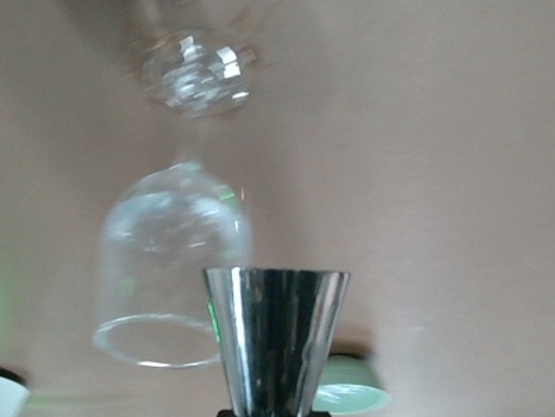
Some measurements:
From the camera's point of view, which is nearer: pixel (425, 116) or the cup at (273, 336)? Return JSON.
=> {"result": "cup at (273, 336)"}
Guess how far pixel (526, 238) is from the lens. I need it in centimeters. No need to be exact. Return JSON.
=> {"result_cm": 52}
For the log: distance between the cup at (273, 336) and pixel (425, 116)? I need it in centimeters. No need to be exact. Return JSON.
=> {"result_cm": 30}
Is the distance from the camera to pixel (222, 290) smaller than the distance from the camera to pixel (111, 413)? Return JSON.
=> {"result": true}
